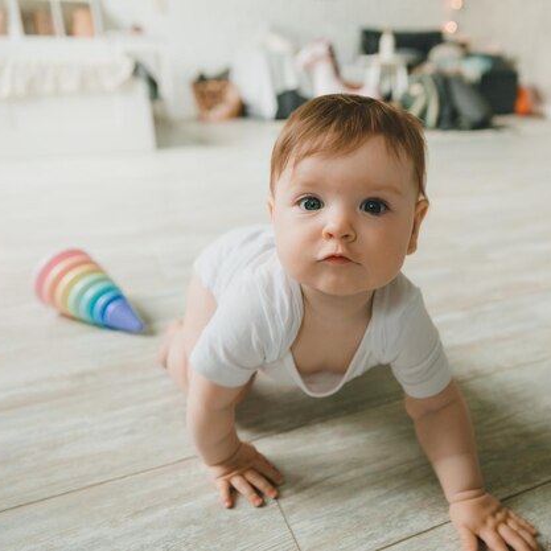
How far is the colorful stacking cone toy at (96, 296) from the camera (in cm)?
101.5
